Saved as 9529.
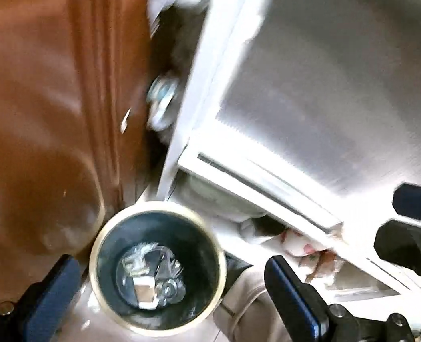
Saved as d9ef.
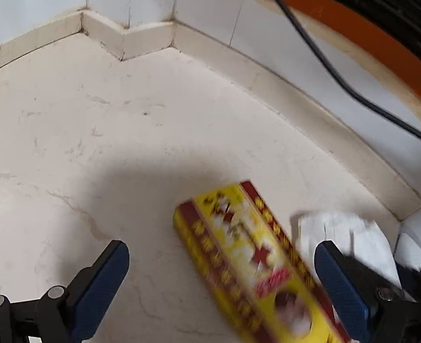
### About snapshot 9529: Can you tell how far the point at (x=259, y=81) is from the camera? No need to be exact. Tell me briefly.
227mm, roughly.

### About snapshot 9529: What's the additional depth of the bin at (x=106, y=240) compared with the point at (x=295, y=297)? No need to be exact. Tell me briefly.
323mm more distance.

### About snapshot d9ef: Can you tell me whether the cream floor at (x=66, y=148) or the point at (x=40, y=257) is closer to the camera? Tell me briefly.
Going with the point at (x=40, y=257).

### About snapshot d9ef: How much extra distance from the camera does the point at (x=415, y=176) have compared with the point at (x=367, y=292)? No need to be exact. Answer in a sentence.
It's 109mm deeper.

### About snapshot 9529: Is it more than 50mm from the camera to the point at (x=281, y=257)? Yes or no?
Yes

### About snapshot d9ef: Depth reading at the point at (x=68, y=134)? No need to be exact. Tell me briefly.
Somewhere near 187mm.

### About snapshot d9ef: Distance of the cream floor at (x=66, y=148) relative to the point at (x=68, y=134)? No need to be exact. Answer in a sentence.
It's about 17mm.

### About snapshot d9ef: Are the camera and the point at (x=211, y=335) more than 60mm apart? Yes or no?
Yes

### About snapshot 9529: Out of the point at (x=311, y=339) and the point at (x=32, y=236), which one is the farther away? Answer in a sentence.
I think the point at (x=32, y=236).

